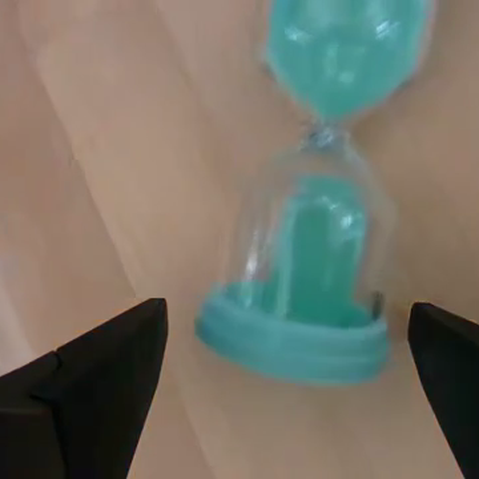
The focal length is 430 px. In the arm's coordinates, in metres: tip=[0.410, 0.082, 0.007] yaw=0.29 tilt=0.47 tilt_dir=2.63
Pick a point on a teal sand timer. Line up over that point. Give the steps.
Teal sand timer: pixel (316, 253)
Where the gripper would land: (286, 318)
Offset right in the picture ≈ 0.007 m
Offset up in the picture ≈ 0.017 m
Picture right, in the arm's axes = (cos(yaw), sin(yaw)) = (cos(0.29), sin(0.29)) = (0.958, 0.286)
Picture up, in the arm's axes = (-sin(yaw), cos(yaw)) = (-0.286, 0.958)
Move = offset right * picture right + offset up * picture up = 0.007 * (0.958, 0.286) + 0.017 * (-0.286, 0.958) = (0.002, 0.018) m
New position = tip + move = (0.410, 0.082) + (0.002, 0.018) = (0.412, 0.100) m
Length of the move = sqrt(0.002^2 + 0.018^2) = 0.018 m
Lined up to begin with (within 0.02 m)? 0.018 < 0.02, so yes
